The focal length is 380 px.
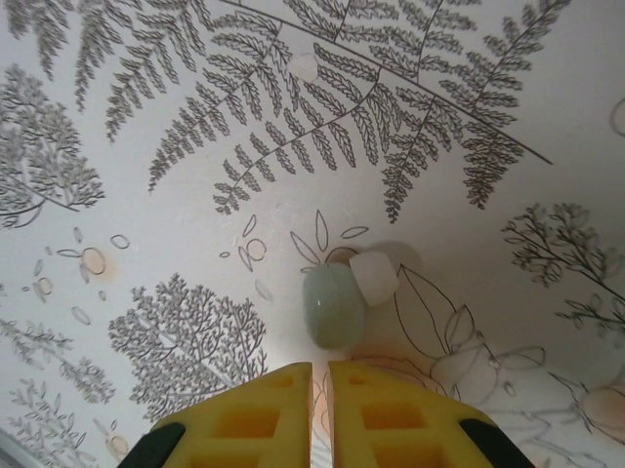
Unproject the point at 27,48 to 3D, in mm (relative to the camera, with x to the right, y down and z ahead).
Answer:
(-82, -53, 108)

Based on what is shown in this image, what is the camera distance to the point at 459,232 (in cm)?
8.7

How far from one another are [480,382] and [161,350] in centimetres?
9.5

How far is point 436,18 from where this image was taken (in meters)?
0.078

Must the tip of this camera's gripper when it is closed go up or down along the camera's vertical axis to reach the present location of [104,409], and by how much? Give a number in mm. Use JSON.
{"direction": "down", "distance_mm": 29}

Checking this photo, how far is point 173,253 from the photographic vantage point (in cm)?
11.1

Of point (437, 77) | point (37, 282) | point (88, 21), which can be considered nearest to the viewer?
point (437, 77)

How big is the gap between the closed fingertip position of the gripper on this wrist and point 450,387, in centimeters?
3.4

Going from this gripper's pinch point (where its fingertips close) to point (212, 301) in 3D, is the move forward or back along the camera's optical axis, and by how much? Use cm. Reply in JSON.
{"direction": "forward", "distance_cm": 1.8}

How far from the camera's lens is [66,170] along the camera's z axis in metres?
0.115

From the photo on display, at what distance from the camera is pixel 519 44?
0.075 meters

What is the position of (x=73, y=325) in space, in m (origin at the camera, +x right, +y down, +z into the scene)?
(-0.084, 0.032, 0.131)

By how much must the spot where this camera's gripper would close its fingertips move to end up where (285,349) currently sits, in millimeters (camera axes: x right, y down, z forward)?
(-10, -3, 15)

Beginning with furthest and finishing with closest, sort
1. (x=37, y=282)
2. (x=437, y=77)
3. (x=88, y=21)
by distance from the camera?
(x=37, y=282) > (x=88, y=21) > (x=437, y=77)

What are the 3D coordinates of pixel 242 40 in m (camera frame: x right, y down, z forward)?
(-0.017, -0.046, 0.090)

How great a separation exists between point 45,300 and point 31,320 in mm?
13

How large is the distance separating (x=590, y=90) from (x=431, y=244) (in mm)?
43

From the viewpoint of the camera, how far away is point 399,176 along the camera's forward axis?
8.8 cm

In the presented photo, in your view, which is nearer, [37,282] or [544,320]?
[544,320]

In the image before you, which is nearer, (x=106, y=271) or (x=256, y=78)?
(x=256, y=78)

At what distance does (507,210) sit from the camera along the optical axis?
8.3cm

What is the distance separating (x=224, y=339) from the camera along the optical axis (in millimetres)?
114

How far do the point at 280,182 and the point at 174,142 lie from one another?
1.26 inches

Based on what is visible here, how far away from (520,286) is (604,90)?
0.043 metres

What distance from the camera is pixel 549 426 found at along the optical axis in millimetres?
92

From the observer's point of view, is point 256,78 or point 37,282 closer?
point 256,78

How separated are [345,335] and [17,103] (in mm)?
119
